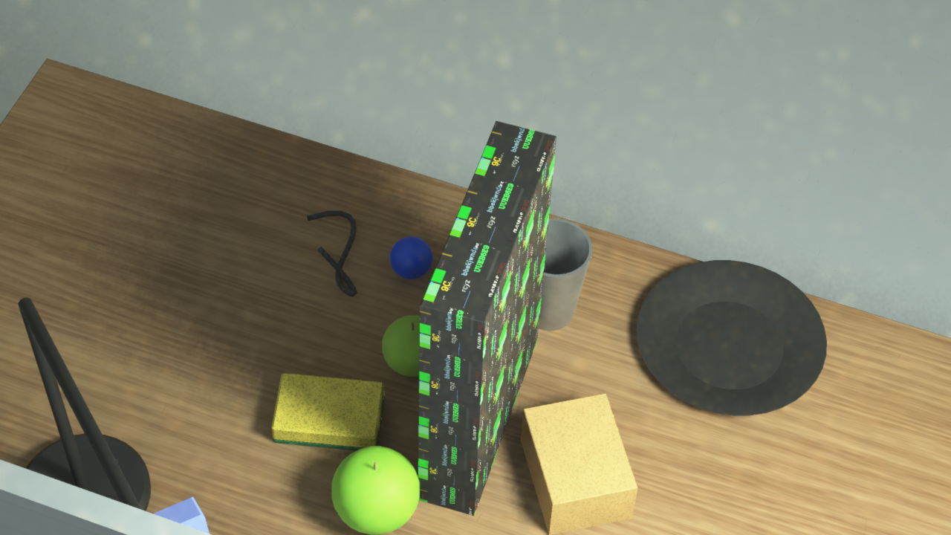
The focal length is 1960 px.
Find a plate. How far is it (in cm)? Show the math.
Pixel: (731, 337)
Opposite edges: (637, 337), (825, 337)
Size in the image = 825 − 637 = 188 px
Real size ≈ 18.5 cm
Distance from the camera = focal length × real size / size in the image = 1960 × 18.5 / 188 = 192.9 cm
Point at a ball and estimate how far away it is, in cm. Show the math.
Pixel: (411, 258)
Opposite edges: (411, 236), (411, 279)
Size in the image = 279 − 236 = 43 px
Real size ≈ 4.2 cm
Distance from the camera = focal length × real size / size in the image = 1960 × 4.2 / 43 = 191.4 cm
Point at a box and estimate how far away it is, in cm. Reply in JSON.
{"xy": [483, 316], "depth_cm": 156.9}
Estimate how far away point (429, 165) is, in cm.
285.6
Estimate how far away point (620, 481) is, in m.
1.773
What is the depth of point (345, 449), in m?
1.848
